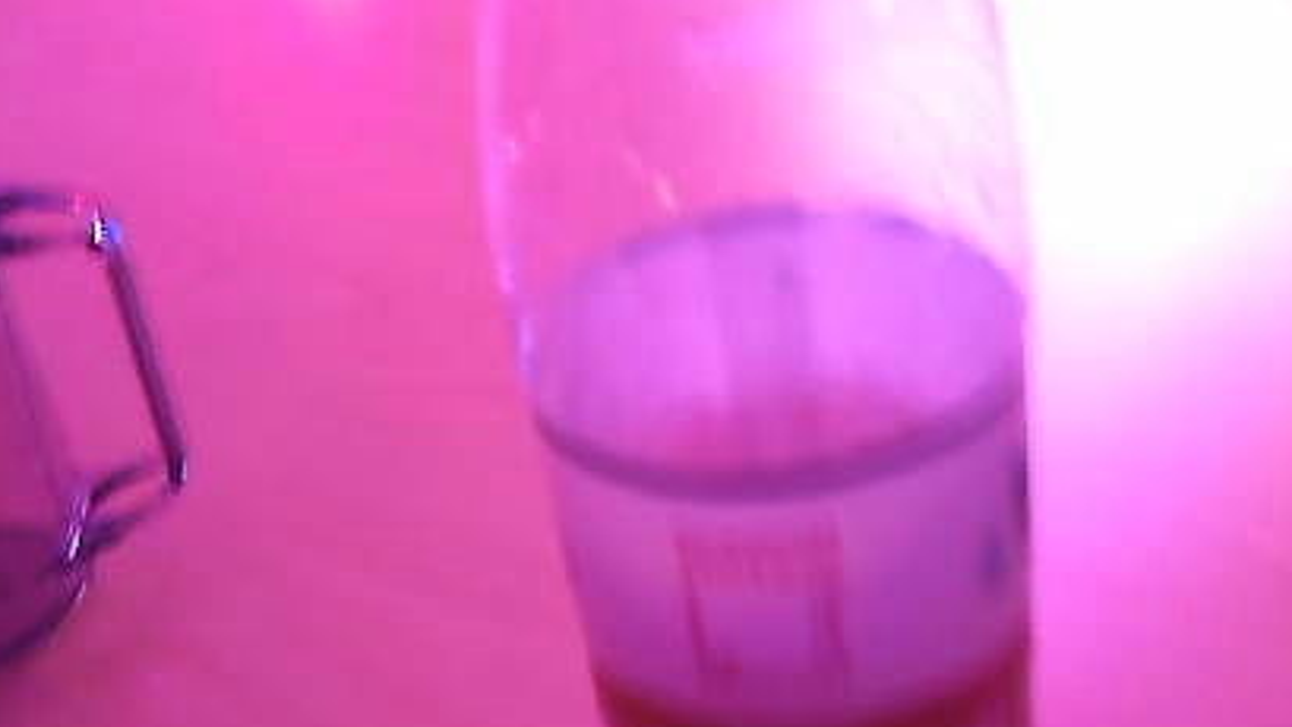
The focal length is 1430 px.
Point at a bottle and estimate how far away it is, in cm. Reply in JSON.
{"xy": [750, 165], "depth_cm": 14.6}
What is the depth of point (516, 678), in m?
0.318
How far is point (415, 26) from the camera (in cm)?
68.9
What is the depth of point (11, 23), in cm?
76.7
